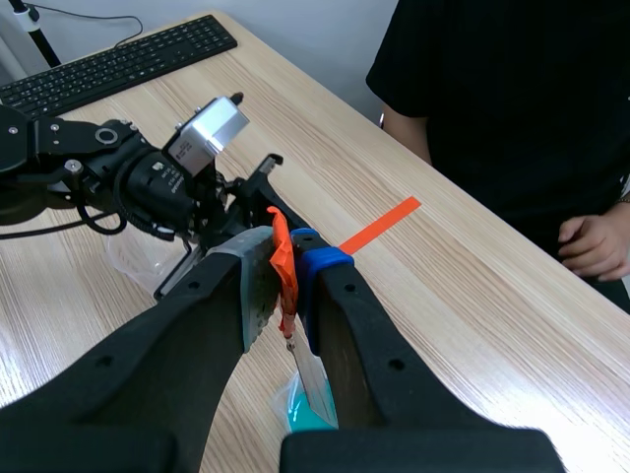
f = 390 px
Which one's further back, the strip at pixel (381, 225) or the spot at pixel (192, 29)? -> The spot at pixel (192, 29)
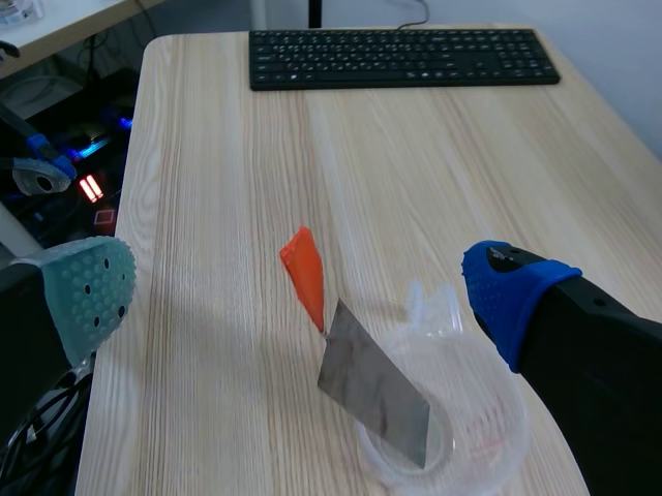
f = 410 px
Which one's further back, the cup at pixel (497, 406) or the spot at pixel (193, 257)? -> The spot at pixel (193, 257)
